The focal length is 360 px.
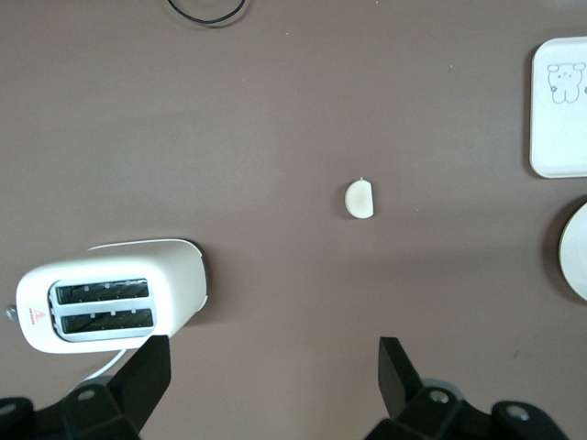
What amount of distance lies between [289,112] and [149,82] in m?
0.244

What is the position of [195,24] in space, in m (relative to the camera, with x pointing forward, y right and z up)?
(0.589, -0.168, 0.334)

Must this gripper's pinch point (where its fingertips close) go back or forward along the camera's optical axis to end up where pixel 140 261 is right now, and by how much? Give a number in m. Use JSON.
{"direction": "forward", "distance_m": 0.322}

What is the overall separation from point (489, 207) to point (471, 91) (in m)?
0.197

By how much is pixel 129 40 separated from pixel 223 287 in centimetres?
45.0

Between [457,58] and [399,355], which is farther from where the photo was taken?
[457,58]

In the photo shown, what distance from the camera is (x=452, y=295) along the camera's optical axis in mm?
620

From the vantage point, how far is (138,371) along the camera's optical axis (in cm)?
12.2

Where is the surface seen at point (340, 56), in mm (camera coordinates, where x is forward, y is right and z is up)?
(587, 74, 278)

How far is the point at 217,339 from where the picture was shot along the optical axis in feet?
2.104

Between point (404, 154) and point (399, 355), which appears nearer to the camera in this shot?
point (399, 355)

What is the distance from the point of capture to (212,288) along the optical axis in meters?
0.633

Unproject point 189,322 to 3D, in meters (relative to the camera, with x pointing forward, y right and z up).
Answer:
(0.640, -0.193, -0.178)

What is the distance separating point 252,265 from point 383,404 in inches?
13.74

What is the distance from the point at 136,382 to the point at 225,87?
56.0 cm

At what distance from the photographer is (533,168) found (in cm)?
59.0

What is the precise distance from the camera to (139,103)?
0.605 metres

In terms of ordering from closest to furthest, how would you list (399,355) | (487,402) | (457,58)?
(399,355), (457,58), (487,402)

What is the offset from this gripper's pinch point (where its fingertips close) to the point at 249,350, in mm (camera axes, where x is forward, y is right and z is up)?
(477, -74, -167)

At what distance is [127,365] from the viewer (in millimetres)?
126

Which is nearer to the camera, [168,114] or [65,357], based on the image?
[168,114]

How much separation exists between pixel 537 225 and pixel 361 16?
46.0cm

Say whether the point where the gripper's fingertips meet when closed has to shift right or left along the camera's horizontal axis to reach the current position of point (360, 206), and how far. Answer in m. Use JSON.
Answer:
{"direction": "right", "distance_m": 0.118}

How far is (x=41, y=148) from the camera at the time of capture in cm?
61.7

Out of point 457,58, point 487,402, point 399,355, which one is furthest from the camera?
point 487,402

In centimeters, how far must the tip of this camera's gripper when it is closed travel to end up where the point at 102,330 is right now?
43.5

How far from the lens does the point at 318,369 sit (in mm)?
641
